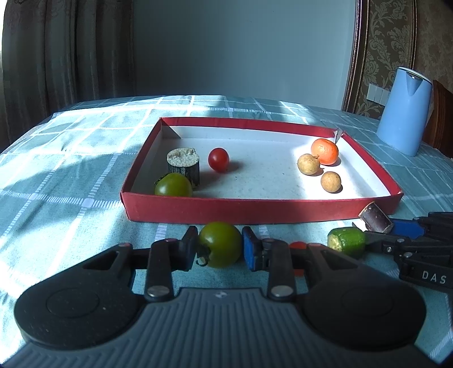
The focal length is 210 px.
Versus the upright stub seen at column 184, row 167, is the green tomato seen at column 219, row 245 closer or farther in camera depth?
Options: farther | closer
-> closer
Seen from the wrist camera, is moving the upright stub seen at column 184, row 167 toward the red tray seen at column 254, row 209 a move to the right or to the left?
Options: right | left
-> right
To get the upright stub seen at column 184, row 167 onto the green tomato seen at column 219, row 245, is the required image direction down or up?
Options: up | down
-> down
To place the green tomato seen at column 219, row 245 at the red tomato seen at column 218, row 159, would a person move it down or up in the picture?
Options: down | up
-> up
